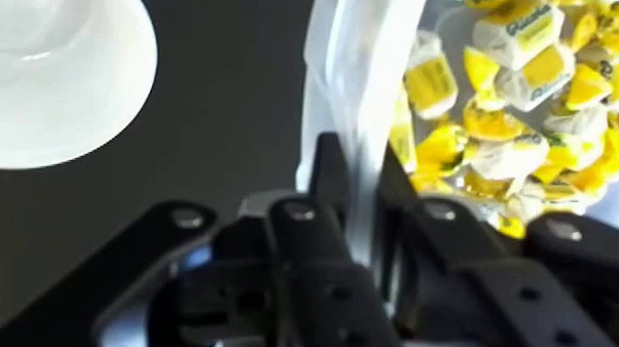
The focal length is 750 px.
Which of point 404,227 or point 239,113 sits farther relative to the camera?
point 239,113

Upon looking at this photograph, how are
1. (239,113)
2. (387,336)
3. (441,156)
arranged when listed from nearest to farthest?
1. (387,336)
2. (441,156)
3. (239,113)

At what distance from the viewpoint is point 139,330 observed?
0.327 ft

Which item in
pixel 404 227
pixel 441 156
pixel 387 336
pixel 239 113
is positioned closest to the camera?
pixel 387 336

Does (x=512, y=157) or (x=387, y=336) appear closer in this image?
(x=387, y=336)

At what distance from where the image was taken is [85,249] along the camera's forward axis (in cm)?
60.9

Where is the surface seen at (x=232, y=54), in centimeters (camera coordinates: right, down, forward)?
(-5.2, -8.0, 50.3)

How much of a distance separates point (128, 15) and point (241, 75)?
12.8 cm

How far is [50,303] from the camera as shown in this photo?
0.331ft

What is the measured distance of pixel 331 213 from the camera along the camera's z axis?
0.428ft

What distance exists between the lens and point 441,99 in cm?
21.5

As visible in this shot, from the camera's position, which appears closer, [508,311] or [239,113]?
[508,311]

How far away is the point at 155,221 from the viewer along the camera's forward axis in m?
0.121

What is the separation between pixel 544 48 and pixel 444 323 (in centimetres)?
12.4

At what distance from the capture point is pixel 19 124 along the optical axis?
17.81 inches

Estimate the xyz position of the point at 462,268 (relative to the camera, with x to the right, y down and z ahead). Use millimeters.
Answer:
(21, 13, 114)

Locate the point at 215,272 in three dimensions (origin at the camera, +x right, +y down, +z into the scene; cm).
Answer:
(-1.4, 1.5, 11.5)

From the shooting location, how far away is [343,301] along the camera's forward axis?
0.327 feet

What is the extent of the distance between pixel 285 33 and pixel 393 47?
0.352 meters

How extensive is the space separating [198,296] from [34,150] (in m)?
0.375

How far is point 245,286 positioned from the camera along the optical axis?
0.402 feet

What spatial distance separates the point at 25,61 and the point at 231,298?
1.247 feet

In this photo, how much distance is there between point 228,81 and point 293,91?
4.9 centimetres
